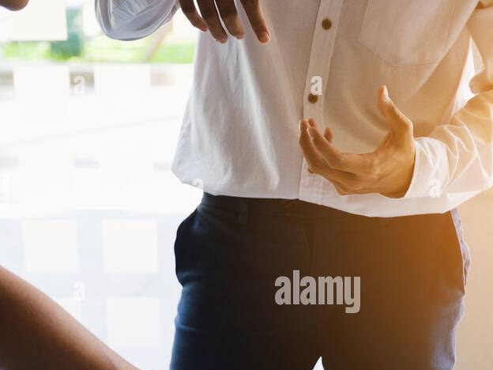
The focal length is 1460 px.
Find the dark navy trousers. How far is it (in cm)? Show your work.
Position in the image: (306, 330)
Edge pixels: (182, 296), (461, 300)
Span in the image = sqrt((461 - 182)^2 + (300 - 296)^2) = 279 px
True span: about 33.9 cm
Distance = focal length * true span / span in the image = 1460 * 33.9 / 279 = 177.4 cm
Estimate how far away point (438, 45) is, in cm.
174.8
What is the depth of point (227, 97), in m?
1.78
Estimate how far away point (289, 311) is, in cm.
174.1
